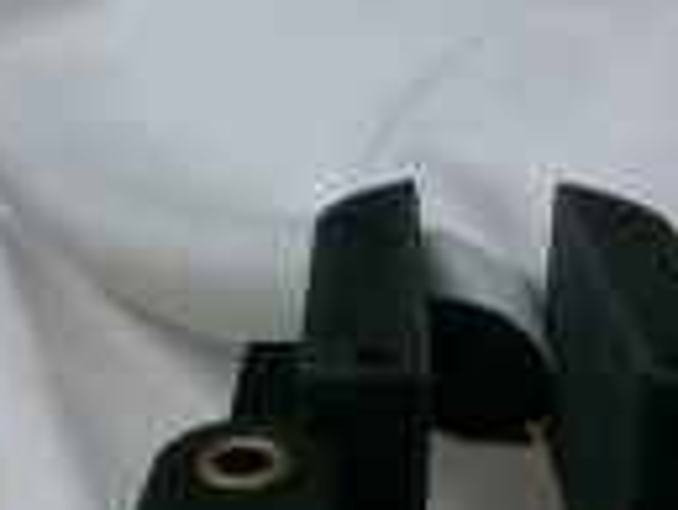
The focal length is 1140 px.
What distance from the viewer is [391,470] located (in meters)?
0.07

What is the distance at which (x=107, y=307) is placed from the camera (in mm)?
239

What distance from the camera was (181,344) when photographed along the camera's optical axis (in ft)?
0.74

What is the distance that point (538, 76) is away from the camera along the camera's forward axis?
0.715 feet

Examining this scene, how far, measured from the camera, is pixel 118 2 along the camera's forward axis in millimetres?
298

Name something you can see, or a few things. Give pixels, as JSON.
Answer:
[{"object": "cloth", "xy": [449, 70]}]

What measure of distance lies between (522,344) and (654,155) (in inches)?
4.12

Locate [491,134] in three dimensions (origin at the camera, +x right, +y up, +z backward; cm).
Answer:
(2.8, 2.2, -20.9)

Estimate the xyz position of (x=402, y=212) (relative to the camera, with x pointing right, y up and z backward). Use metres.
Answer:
(0.006, 0.004, -0.102)

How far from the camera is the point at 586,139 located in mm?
202

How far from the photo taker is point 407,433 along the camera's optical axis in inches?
2.93

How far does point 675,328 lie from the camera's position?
3.10 inches

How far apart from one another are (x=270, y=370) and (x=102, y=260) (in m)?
0.14
